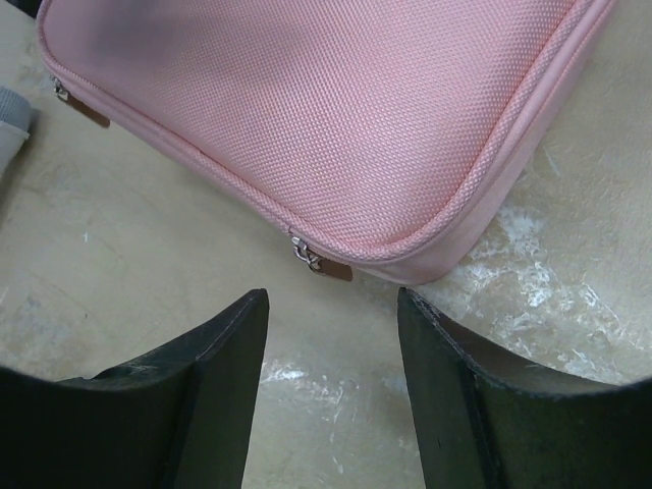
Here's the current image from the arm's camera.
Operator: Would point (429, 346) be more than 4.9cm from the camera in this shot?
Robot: yes
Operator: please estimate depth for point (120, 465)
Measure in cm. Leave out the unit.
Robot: 5.5
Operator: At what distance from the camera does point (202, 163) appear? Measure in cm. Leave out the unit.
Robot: 16.0
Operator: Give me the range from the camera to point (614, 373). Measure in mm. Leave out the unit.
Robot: 179
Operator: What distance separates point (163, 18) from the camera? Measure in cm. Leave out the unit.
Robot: 17.6
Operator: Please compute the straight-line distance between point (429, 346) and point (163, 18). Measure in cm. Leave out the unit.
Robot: 17.8
